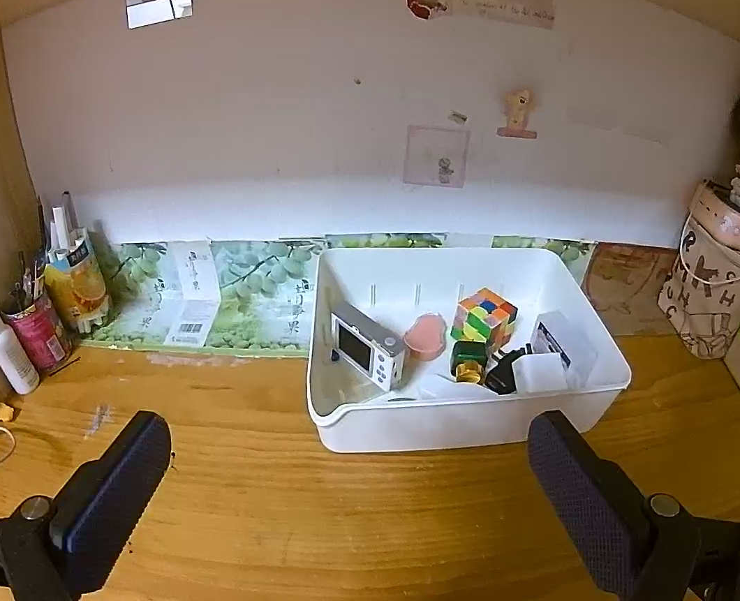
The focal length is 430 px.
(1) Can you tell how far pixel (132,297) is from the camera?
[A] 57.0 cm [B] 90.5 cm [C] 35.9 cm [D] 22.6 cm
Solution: [A] 57.0 cm
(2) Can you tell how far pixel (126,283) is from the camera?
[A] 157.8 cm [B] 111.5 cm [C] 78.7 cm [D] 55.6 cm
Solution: [D] 55.6 cm
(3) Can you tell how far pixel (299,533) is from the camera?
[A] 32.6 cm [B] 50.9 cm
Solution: [A] 32.6 cm
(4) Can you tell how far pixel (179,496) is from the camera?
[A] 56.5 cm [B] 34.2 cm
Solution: [B] 34.2 cm
